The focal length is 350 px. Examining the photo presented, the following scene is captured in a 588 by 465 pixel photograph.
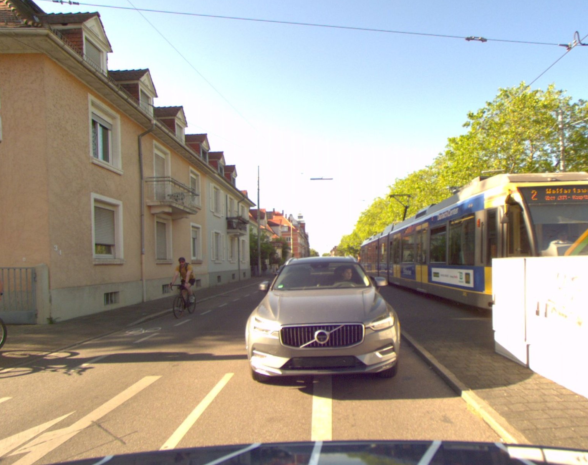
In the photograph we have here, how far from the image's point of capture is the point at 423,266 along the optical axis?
12.1 metres

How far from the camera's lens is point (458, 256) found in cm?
1067

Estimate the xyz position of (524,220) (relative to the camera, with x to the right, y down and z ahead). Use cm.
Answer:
(482, -25, 696)

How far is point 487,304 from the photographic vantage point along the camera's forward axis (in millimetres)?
7454

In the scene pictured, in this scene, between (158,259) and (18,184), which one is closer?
(18,184)

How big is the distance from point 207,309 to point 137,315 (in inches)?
102

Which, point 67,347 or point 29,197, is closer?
point 67,347

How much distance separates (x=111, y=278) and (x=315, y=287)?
8.59 m

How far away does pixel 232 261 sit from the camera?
28.1 metres

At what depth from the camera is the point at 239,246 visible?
1214 inches

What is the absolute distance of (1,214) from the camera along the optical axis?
9.93 metres

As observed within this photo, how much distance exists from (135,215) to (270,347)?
12.2 m

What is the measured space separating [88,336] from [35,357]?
73.5 inches

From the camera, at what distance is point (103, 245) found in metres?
12.4

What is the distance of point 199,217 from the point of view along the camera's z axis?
70.3ft

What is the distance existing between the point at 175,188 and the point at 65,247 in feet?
26.9

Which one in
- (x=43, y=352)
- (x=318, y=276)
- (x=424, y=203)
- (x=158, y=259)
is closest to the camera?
(x=318, y=276)

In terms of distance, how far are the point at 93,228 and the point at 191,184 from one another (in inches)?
347

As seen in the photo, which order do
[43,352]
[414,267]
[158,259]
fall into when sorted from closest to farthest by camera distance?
[43,352], [414,267], [158,259]

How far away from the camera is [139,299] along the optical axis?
1408 cm

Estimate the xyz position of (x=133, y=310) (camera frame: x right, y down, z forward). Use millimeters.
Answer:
(-5637, 2832, 12742)

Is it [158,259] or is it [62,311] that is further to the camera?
[158,259]

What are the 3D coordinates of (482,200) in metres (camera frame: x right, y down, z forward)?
(4.41, -0.73, 7.91)
